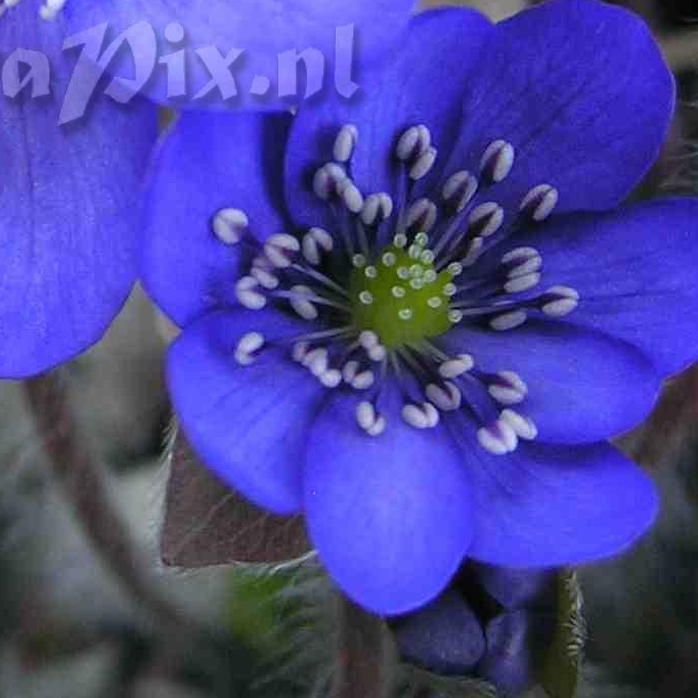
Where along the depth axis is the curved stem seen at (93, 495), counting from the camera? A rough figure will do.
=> 0.11 metres
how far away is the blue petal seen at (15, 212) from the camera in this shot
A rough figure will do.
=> 0.09 metres
